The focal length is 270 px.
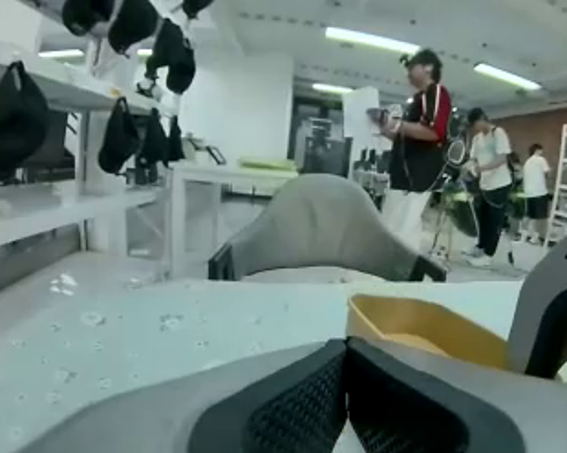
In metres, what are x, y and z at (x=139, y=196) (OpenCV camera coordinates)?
(-0.635, -0.124, 1.183)

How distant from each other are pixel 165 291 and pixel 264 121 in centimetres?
465.4

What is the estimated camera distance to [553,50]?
212.2 cm

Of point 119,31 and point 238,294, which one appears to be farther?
point 119,31

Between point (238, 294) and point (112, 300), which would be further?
point (238, 294)

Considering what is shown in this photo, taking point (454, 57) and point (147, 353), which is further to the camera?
point (454, 57)

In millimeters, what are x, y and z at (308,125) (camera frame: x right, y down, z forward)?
(415, -1840, 4794)

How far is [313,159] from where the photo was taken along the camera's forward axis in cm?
492.7

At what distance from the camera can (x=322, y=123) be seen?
4.75 meters

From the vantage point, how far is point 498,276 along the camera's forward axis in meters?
2.07

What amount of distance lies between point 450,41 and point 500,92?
5.950 feet

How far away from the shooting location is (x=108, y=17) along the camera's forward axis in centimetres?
62.7

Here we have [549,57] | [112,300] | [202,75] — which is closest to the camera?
[112,300]

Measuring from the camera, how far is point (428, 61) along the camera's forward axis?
1.38 m

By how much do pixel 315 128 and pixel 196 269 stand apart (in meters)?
3.67

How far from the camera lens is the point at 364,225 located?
781 mm

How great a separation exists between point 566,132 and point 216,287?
4.91 m

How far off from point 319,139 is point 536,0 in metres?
3.84

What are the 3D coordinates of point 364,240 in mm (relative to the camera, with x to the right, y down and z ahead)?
(234, 42, 775)

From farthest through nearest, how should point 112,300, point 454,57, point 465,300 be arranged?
1. point 454,57
2. point 465,300
3. point 112,300

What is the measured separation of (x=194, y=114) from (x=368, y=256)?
15.499 ft

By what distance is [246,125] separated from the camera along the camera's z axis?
15.146 ft

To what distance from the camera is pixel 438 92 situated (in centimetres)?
137.8
